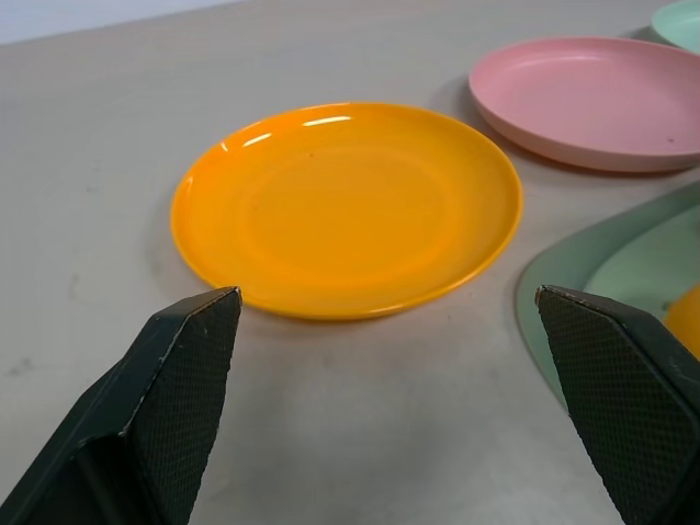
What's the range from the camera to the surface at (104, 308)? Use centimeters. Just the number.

21.5

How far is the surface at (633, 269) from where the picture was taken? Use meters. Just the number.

0.203

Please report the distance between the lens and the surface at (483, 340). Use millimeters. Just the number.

188

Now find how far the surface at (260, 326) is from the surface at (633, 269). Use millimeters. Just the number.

178

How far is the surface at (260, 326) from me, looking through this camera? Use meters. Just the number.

0.201

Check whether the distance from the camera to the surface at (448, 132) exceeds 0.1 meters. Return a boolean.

True

